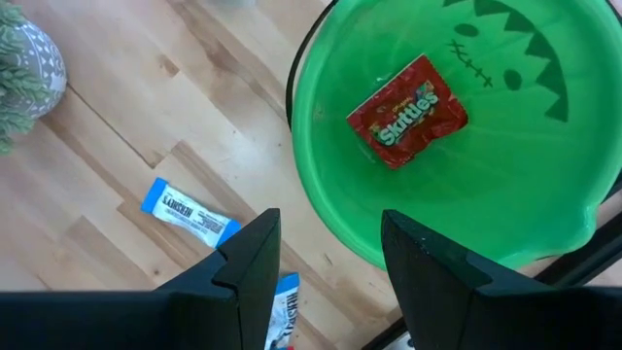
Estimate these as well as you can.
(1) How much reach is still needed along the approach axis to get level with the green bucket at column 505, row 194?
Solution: The green bucket at column 505, row 194: 9.5 cm.
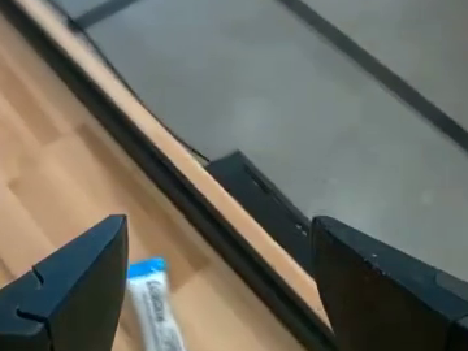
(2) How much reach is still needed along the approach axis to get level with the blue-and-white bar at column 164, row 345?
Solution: The blue-and-white bar at column 164, row 345: 13.6 cm.
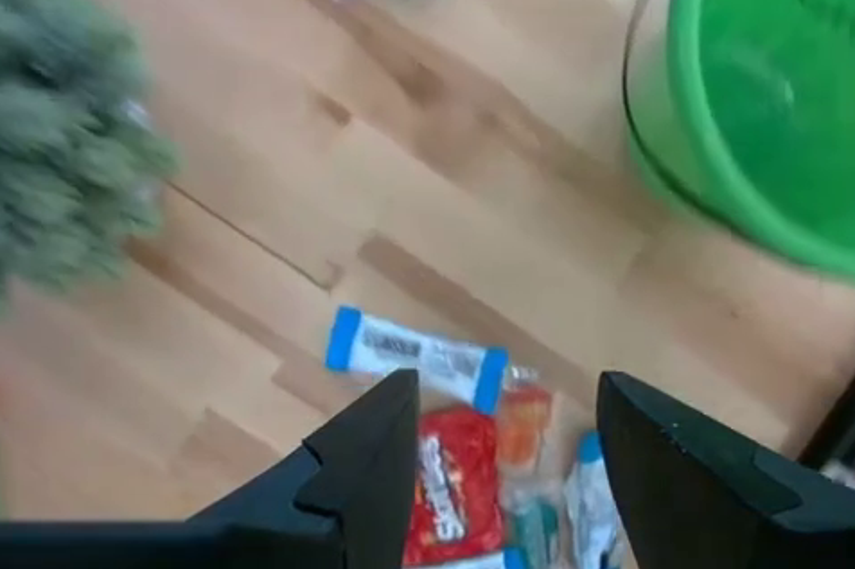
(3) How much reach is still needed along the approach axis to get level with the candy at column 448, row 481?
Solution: The candy at column 448, row 481: 17.3 cm.
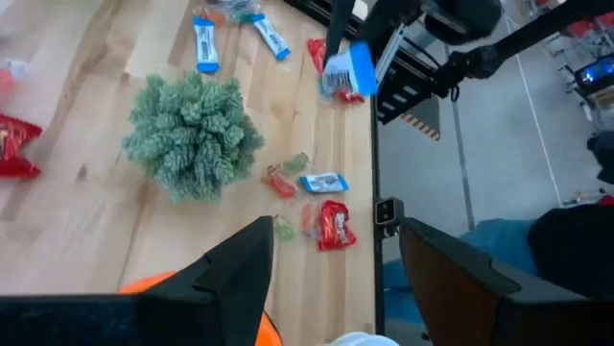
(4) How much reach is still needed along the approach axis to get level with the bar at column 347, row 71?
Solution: The bar at column 347, row 71: 13.6 cm.
